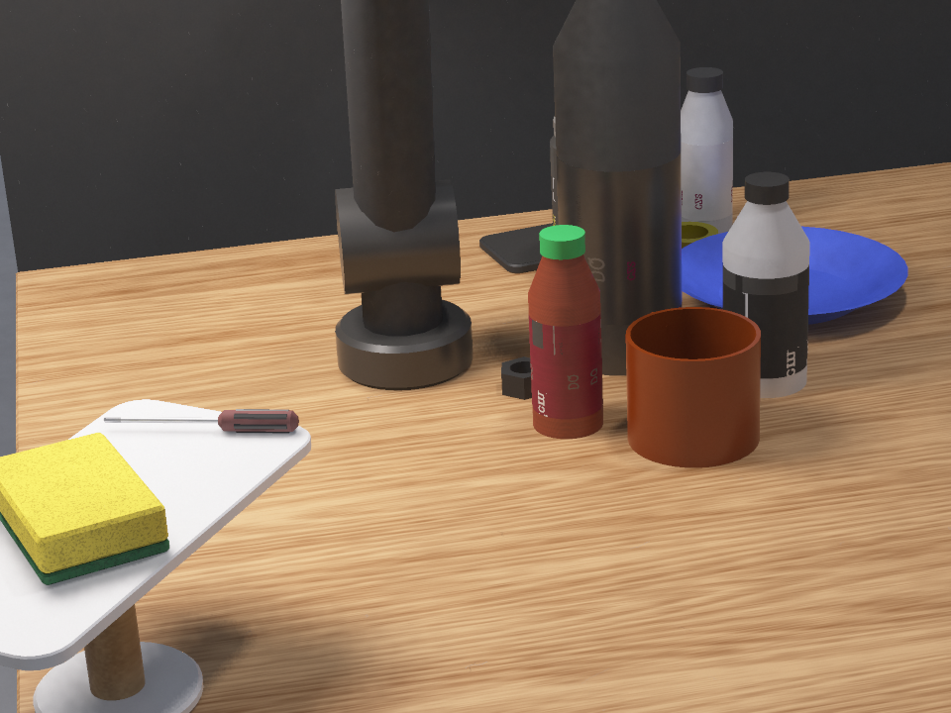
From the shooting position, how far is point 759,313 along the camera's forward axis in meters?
1.388

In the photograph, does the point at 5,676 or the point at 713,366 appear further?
the point at 5,676

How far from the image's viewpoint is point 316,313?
1591 mm

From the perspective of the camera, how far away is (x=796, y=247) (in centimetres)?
137.6

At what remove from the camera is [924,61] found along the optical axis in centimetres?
206.4

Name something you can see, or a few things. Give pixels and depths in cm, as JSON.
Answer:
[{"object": "bottle", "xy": [706, 151], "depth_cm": 166.8}, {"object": "nut", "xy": [516, 378], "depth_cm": 142.6}]

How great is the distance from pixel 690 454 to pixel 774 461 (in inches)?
2.19

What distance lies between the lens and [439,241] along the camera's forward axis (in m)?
1.420

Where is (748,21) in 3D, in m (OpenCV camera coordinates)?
(0.270, -0.332, 2.008)

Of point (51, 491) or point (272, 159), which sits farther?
point (272, 159)

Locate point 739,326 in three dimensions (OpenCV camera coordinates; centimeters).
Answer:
(17.7, -2.0, 135.6)

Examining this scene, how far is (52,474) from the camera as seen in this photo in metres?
1.048

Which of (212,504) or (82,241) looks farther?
(82,241)

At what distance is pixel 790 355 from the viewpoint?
1403 millimetres

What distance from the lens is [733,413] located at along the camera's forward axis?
131.4 centimetres

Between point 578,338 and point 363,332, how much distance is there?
19.4 cm

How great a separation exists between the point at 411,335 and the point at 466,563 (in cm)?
27.3

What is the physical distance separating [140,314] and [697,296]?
440 millimetres
